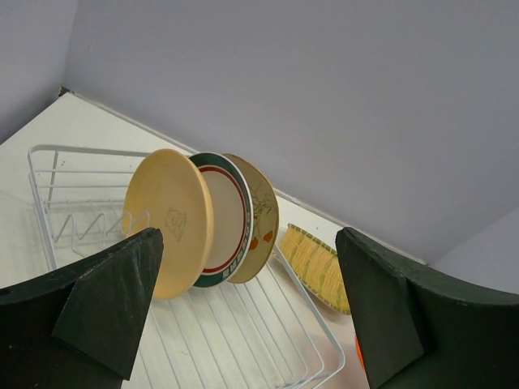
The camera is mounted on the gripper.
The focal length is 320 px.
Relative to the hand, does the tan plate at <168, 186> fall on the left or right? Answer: Left
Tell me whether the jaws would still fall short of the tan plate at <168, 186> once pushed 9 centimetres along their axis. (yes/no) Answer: Yes
